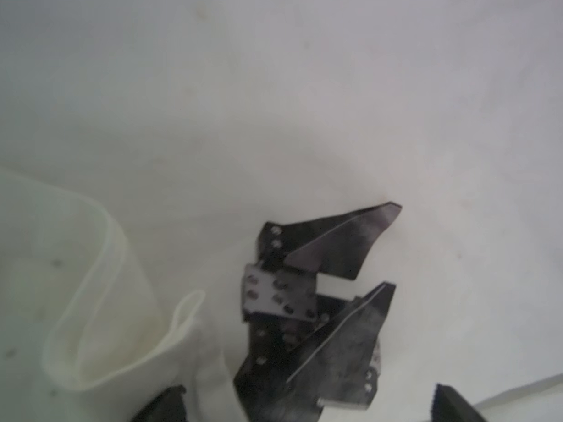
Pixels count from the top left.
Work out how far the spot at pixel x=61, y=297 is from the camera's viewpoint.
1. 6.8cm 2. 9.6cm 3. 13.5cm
2.

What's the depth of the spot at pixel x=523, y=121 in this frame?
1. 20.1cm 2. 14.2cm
2.

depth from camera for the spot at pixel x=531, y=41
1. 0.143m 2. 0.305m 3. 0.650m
1.

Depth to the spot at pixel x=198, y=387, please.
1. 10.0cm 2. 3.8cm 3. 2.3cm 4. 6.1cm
1.

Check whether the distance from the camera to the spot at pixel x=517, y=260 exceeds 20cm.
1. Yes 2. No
2.

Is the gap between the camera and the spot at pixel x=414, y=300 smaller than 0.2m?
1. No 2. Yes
2.

